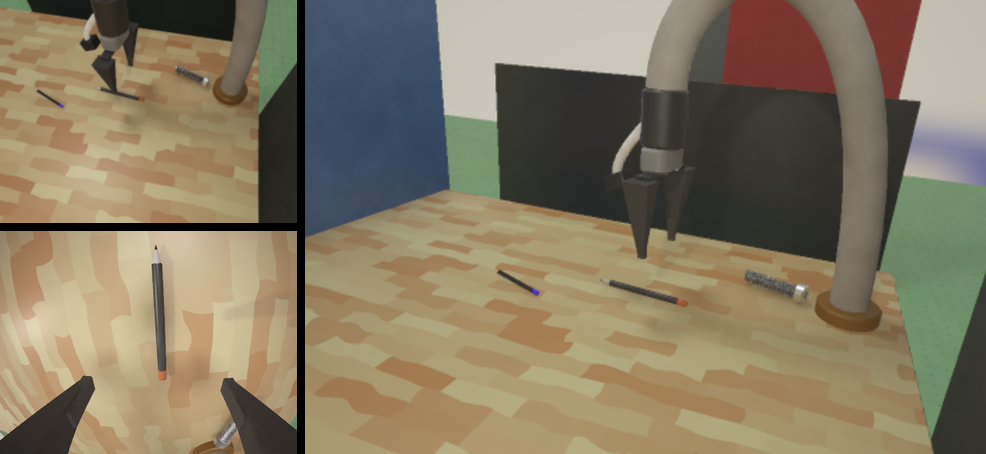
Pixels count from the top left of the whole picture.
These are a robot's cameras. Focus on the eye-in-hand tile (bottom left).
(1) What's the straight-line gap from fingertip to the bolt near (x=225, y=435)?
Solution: approx. 20.8cm
